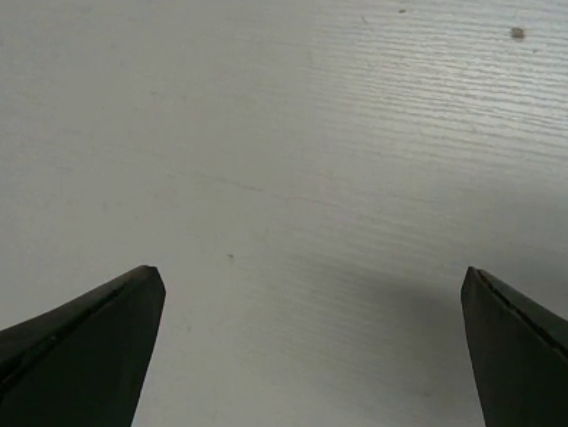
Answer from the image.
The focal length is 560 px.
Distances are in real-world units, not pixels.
### Report the point-to-point distance between pixel x=469, y=175 and pixel x=531, y=423.
Roughly 0.181 m

### Compare the depth of pixel x=100, y=9 and pixel x=550, y=75. Which is farther?
Pixel x=100, y=9

### need distance pixel x=36, y=53 to pixel x=100, y=9
Roughly 0.055 m

### If I'm looking through this camera, how far away is pixel x=469, y=175?
Roughly 0.261 m

